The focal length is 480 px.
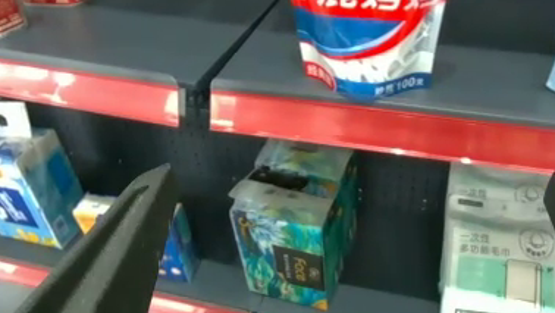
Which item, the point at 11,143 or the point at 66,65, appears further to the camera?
the point at 11,143

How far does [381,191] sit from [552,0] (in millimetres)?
390

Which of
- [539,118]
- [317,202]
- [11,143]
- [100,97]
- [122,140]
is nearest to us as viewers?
[539,118]

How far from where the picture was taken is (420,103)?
17.05 inches

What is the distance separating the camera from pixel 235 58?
52.0cm

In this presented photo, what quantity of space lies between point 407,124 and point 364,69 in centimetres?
6.1

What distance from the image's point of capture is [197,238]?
80.9cm

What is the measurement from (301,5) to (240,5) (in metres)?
0.212

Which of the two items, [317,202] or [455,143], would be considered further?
[317,202]

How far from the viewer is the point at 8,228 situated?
0.807 meters

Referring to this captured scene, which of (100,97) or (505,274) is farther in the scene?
(505,274)

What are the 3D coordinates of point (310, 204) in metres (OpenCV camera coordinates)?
(0.043, 0.063, 0.611)

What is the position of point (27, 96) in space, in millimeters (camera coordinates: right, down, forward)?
(-257, -60, 539)

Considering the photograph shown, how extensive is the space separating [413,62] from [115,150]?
25.96 inches

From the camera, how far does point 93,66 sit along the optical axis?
508 mm

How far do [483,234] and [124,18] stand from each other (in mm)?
545

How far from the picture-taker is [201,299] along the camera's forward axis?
713 mm

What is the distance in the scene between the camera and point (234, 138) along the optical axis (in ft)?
2.772

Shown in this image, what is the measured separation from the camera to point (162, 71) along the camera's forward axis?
0.491m

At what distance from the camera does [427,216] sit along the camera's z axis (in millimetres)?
824

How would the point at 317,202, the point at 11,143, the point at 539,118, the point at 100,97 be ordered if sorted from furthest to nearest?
the point at 11,143
the point at 317,202
the point at 100,97
the point at 539,118

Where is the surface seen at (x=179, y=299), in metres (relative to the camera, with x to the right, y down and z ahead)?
(-0.143, 0.213, 0.716)

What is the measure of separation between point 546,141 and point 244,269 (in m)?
0.442
